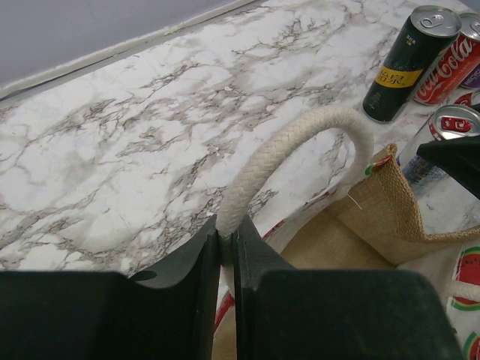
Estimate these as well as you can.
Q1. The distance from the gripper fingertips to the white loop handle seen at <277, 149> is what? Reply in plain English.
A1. The straight-line distance between the gripper tips and the white loop handle seen at <277, 149> is 5.9 centimetres.

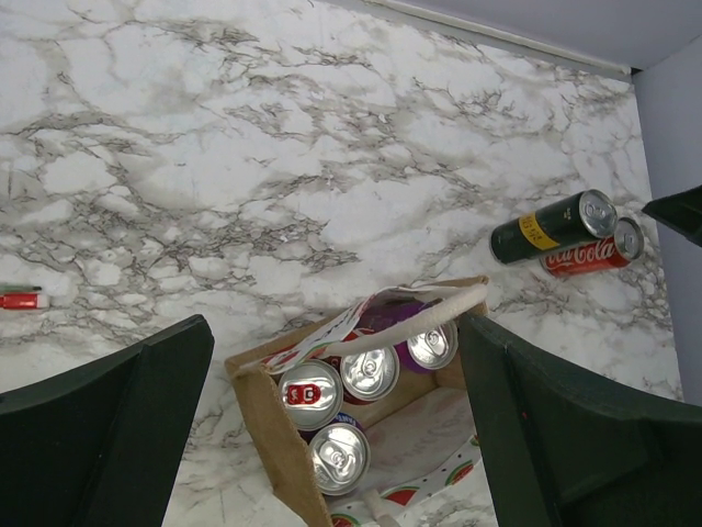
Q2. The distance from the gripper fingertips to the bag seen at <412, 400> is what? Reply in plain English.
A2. The straight-line distance between the gripper tips and the bag seen at <412, 400> is 37.0 centimetres.

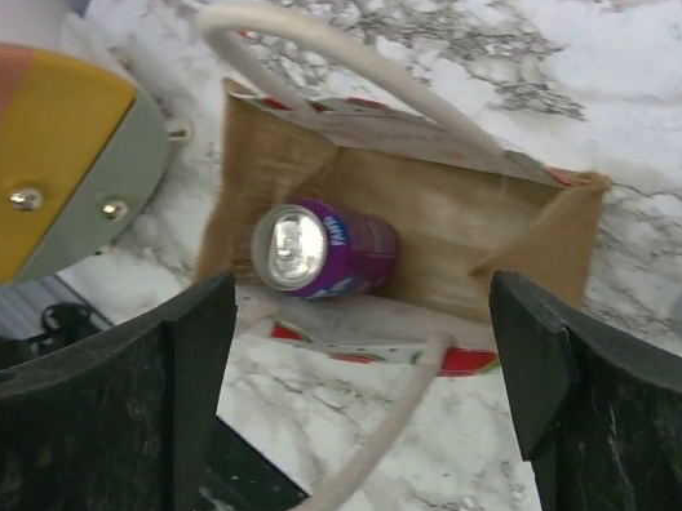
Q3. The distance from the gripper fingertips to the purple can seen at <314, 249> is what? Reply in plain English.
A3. The straight-line distance between the gripper tips and the purple can seen at <314, 249> is 16.8 centimetres.

